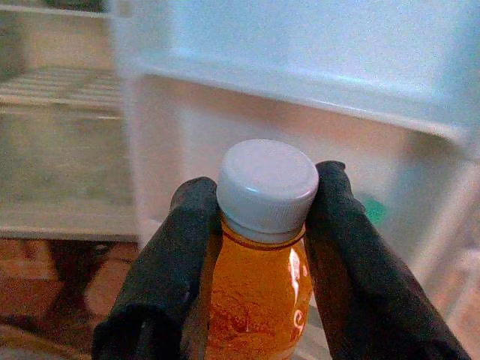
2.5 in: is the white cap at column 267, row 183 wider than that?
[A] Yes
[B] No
[B] No
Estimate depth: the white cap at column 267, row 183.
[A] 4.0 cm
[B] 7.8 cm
[B] 7.8 cm
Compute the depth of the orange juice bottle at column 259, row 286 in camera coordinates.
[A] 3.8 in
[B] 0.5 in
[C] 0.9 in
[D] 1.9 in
[A] 3.8 in
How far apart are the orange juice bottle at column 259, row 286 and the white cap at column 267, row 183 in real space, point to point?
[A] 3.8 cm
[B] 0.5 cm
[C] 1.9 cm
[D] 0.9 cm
[A] 3.8 cm
